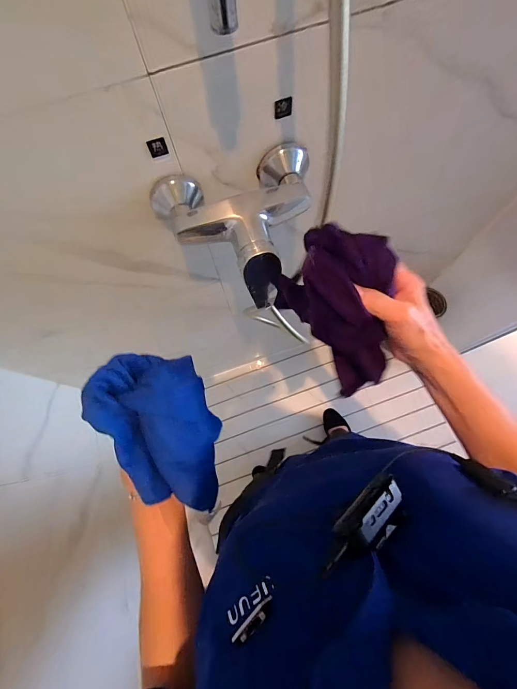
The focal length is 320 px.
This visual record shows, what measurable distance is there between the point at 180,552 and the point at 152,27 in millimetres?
505

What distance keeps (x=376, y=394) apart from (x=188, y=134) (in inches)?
43.92

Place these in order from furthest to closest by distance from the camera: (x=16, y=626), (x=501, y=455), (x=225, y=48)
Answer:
(x=16, y=626) → (x=501, y=455) → (x=225, y=48)

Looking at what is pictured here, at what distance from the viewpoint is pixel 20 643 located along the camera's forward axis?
1.706 ft

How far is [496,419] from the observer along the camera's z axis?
0.322 meters

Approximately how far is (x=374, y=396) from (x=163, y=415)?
1.056m

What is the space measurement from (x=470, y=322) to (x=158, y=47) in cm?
96.4

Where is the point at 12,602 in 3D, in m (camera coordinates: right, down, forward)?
(-0.415, 0.436, 0.540)

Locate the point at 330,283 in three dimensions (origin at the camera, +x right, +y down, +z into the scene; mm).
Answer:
(67, -57, 298)

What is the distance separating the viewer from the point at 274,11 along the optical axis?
27.3 centimetres

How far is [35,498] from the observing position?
2.180ft

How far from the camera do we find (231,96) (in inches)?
12.98

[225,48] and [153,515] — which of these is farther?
[153,515]

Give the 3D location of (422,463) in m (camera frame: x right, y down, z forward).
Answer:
(0.134, 0.097, 0.261)

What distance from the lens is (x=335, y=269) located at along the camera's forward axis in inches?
11.53

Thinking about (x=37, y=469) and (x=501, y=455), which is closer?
(x=501, y=455)

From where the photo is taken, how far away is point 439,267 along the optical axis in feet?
3.003

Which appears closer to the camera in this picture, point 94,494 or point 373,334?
point 373,334

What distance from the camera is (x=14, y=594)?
1.801 feet

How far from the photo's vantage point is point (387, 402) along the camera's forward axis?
1.226 meters

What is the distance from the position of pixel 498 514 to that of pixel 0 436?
2.619 feet

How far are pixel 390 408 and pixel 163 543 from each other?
41.69 inches

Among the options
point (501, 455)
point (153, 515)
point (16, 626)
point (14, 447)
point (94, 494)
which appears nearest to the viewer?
point (501, 455)
